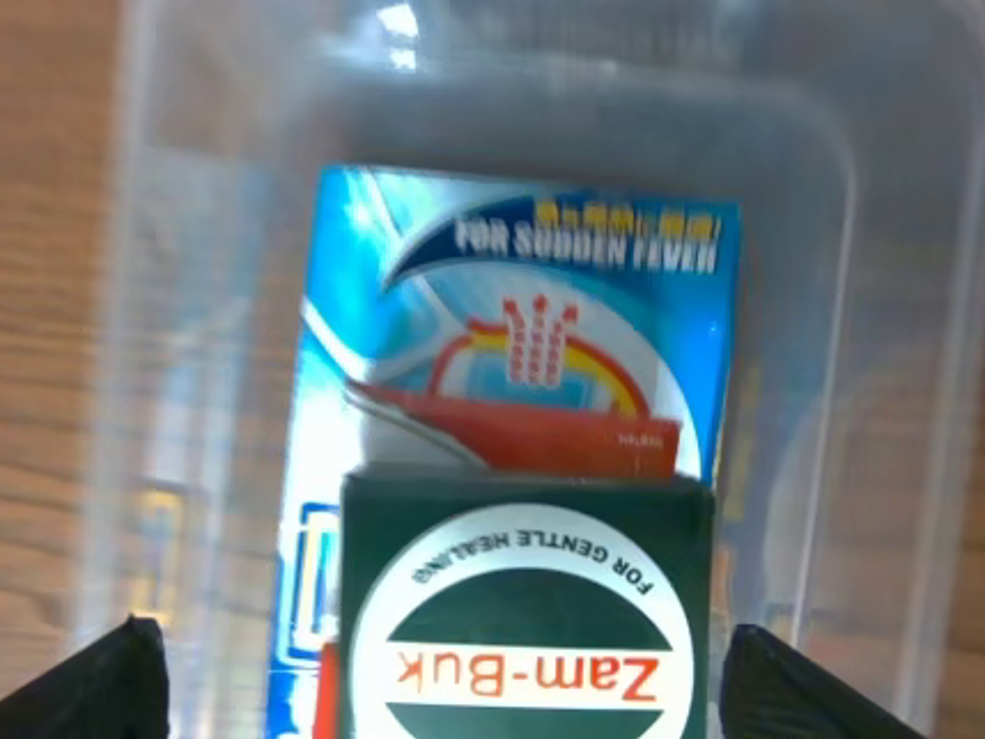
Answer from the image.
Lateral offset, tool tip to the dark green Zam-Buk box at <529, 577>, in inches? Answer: It comes to 0.6 inches to the right.
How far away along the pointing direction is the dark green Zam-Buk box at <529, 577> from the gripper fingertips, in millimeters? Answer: About 30 millimeters, forward only.
